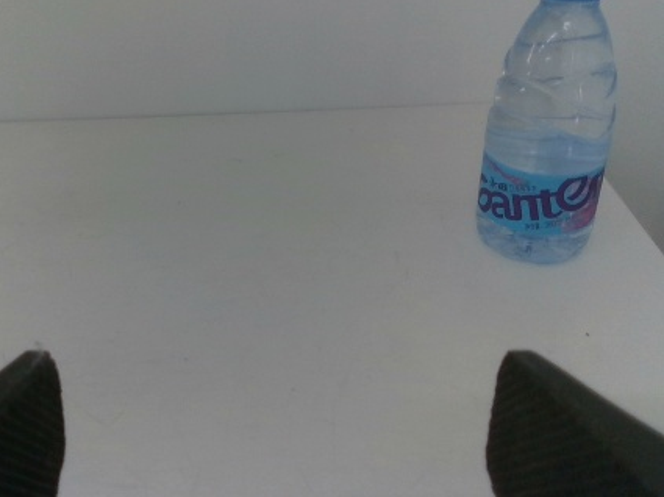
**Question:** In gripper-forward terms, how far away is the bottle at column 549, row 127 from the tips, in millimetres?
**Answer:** Close to 263 mm.

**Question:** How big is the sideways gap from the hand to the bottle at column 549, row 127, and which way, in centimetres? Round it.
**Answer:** Something like 15 cm to the right.

